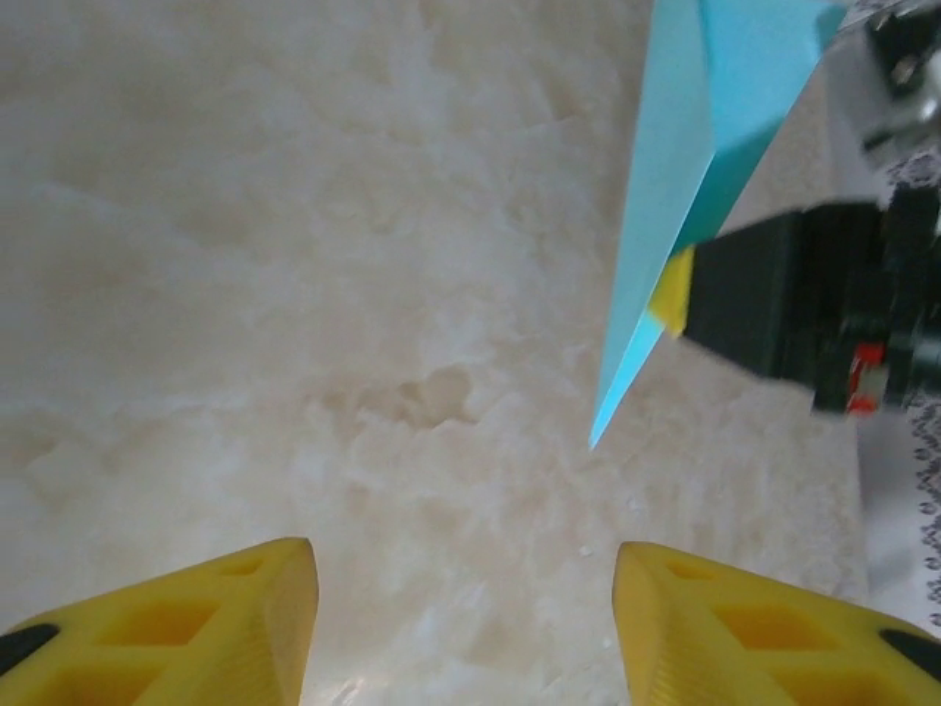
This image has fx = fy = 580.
For the TCP to reach the paper plane at (713, 103), what translation is needed in the TCP frame?
1) left by 9.0 cm, down by 6.4 cm and forward by 15.8 cm 2) right by 9.0 cm, down by 6.4 cm and forward by 15.8 cm 3) right by 9.0 cm, up by 6.4 cm and forward by 15.8 cm 4) left by 9.0 cm, up by 6.4 cm and forward by 15.8 cm
3)
